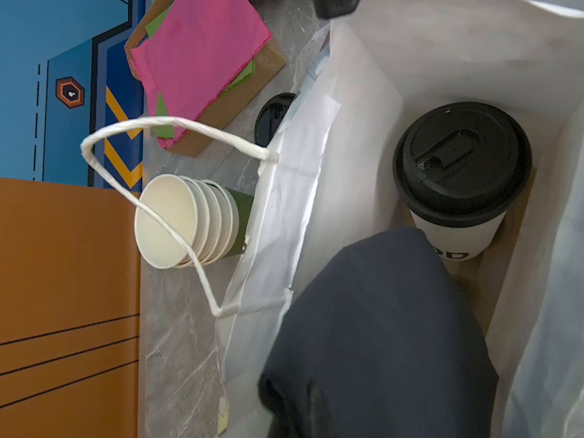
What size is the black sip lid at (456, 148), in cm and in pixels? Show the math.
Real size ~ 7.9 cm
Edges: (439, 107), (486, 220)
Size in the image = sqrt((486 - 439)**2 + (220 - 107)**2) = 122 px
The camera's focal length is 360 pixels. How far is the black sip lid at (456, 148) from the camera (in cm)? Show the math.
Depth = focal length * real size / size in the image = 360 * 7.9 / 122 = 23.3 cm
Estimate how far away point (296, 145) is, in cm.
18.9
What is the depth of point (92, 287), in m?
0.571
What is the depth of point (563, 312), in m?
0.136
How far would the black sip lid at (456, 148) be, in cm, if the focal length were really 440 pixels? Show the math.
Depth = focal length * real size / size in the image = 440 * 7.9 / 122 = 28.5 cm
